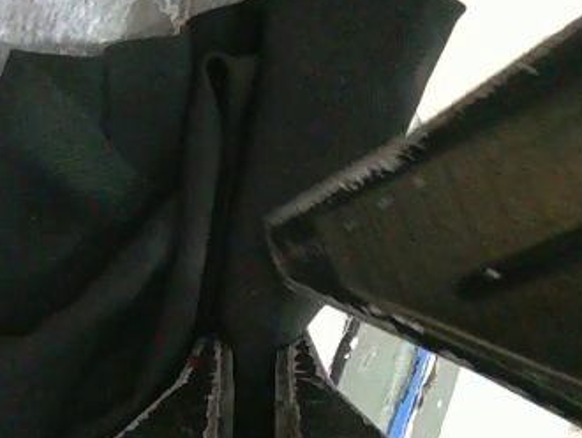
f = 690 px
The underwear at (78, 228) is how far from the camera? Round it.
Somewhere near 11 centimetres.
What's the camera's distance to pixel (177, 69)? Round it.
Around 13 centimetres.
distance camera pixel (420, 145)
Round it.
It's 7 centimetres away.
